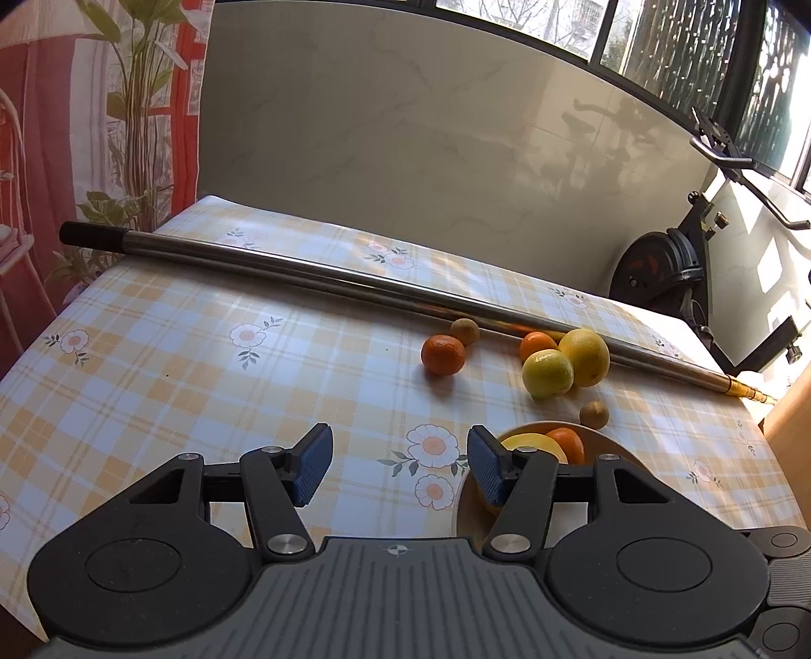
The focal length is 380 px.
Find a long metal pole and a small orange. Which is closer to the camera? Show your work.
Long metal pole: at (415, 298), depth ≈ 37.7 cm
Small orange: at (443, 353), depth ≈ 31.0 cm
Depths: 31.0 < 37.7
Closer to the camera: small orange
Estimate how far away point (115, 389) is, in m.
0.227
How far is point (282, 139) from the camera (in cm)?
128.1
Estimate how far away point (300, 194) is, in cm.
141.8
